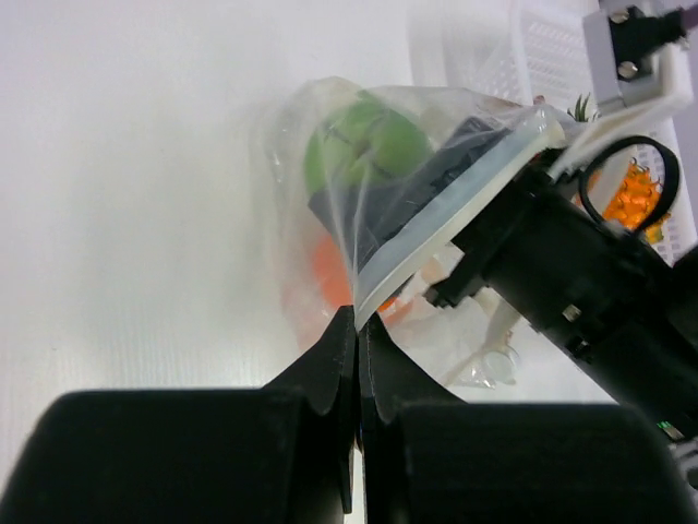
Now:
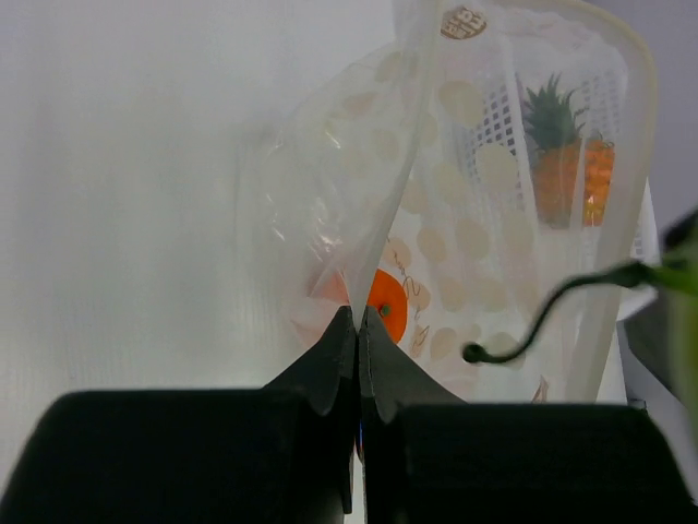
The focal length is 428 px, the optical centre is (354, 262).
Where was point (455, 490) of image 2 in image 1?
on the gripper
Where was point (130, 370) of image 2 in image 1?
hidden
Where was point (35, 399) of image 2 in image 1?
hidden
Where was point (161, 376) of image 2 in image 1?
hidden
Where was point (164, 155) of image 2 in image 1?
[171, 204]
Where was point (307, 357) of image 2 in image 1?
on the gripper
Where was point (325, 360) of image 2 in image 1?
on the gripper
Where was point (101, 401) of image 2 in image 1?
on the gripper
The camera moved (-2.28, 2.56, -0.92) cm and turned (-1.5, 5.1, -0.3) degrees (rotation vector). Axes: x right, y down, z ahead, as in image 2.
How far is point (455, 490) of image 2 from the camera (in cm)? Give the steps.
Match in image 1: it moves with the camera, so can't triangulate
Estimated depth ≈ 3.0 cm
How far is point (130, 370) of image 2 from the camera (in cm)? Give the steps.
Match in image 1: hidden, so can't triangulate
Estimated depth ≈ 27.3 cm
